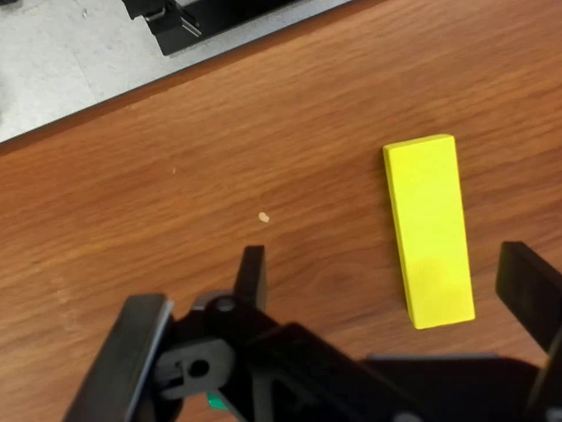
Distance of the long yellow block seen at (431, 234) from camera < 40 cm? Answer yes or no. Yes
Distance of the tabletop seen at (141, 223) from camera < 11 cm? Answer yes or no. No
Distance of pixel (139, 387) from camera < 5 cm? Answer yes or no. No
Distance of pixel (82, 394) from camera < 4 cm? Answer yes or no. No
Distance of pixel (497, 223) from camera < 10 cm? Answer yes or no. No
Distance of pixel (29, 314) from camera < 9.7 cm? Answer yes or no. No
